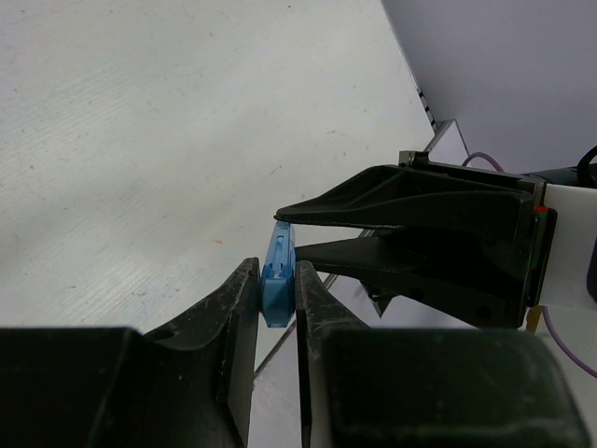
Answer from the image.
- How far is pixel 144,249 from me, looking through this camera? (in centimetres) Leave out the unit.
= 33.7
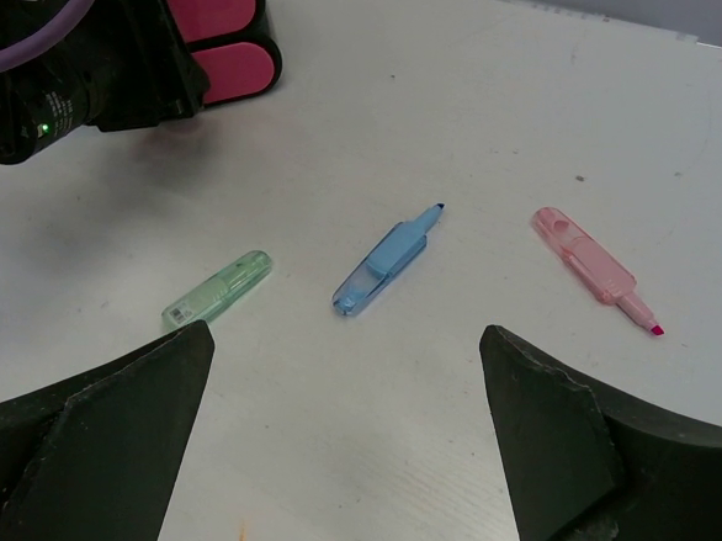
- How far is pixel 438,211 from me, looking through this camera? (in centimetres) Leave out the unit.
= 36.5
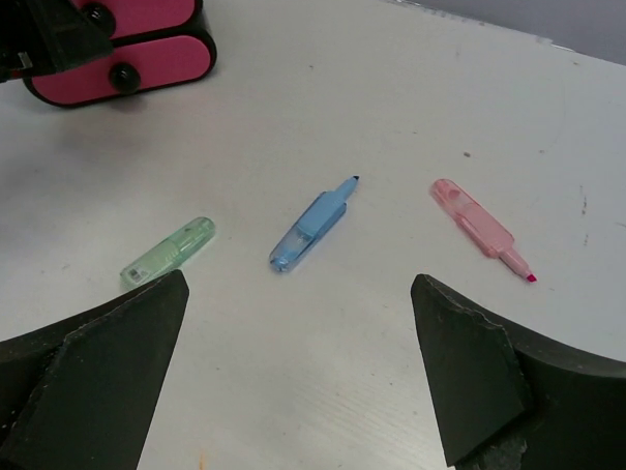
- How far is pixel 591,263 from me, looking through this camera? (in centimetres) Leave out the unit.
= 32.4
